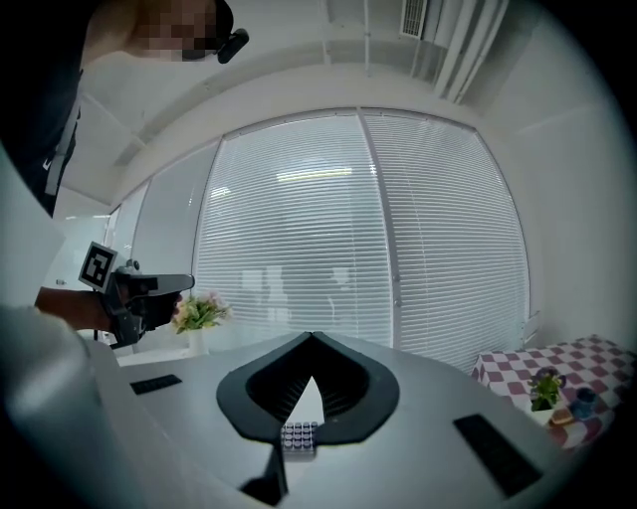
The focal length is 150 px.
(1) How far away from the viewer does the spot at pixel (437, 281) sit, in cm? Answer in JSON.
Solution: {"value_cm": 59.2}
(2) How far away from the viewer does the spot at pixel (378, 122) sit, in cm? Answer in JSON.
Solution: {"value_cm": 76.4}
(3) How far away from the viewer does the spot at pixel (314, 207) sit, in cm? Answer in JSON.
Solution: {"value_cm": 71.4}
(4) How far away from the viewer does the spot at pixel (436, 196) sit, in cm? Answer in JSON.
Solution: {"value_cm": 65.1}
(5) How far away from the viewer does the spot at pixel (401, 216) sit, in cm? Answer in JSON.
Solution: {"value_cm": 65.8}
(6) How far away from the viewer does the spot at pixel (421, 303) sit, in cm? Answer in JSON.
Solution: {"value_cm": 58.7}
(7) Give me the depth of the spot at pixel (409, 296). Use cm. Answer in JSON.
Solution: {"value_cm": 59.9}
